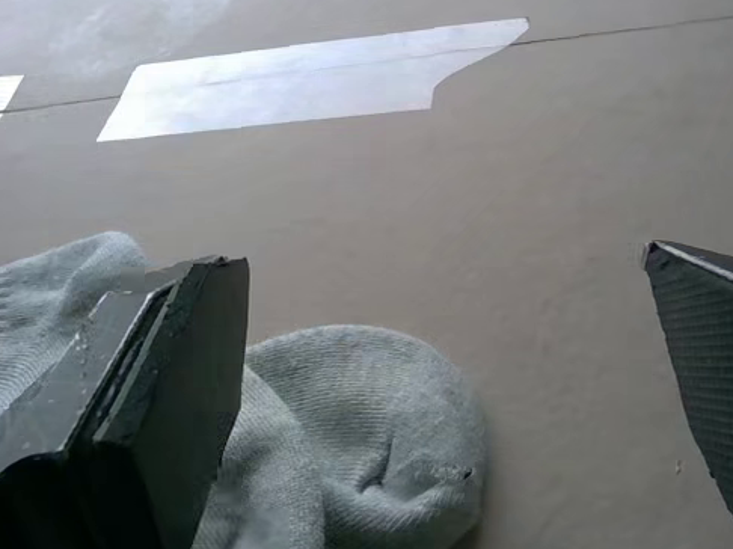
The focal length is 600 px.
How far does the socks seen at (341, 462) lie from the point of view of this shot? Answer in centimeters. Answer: 14.7 cm
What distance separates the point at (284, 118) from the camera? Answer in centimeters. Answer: 27.6 cm
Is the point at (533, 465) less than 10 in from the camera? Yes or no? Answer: yes
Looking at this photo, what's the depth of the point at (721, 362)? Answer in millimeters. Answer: 78 mm
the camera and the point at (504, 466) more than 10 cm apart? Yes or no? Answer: yes
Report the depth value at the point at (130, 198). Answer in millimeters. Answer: 269 mm
